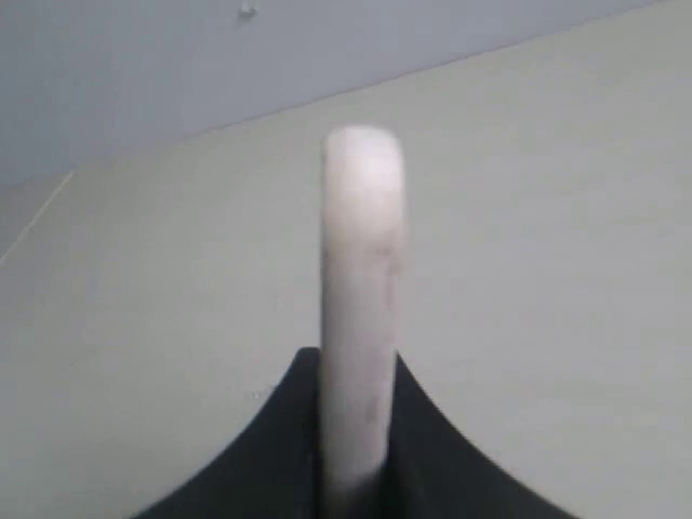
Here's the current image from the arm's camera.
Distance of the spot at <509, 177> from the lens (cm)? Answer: 40.2 cm.
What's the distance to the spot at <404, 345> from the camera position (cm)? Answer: 35.0 cm.
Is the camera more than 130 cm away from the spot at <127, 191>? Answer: No.
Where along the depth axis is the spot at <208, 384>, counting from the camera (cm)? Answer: 42.1 cm.
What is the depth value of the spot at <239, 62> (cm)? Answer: 61.7 cm.
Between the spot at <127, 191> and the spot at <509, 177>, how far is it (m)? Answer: 0.564 m.
